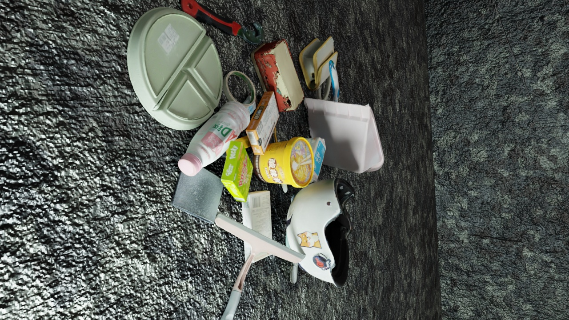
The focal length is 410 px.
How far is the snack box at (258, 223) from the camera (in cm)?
95.8
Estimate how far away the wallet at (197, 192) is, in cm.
80.3
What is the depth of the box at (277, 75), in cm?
101.9
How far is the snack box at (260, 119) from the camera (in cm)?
96.7
